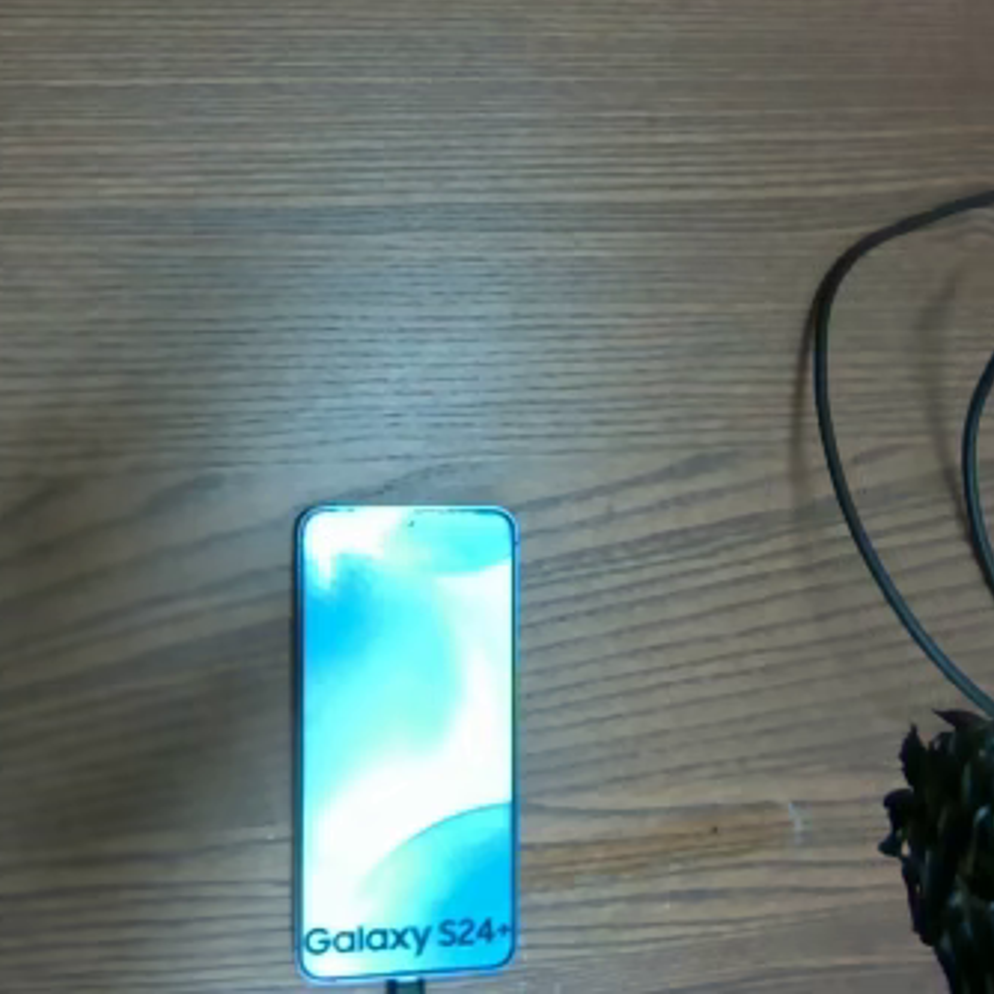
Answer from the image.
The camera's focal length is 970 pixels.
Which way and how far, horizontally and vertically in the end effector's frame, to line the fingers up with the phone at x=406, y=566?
right by 0.3 in, down by 4.1 in
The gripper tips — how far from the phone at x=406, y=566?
9.2 in
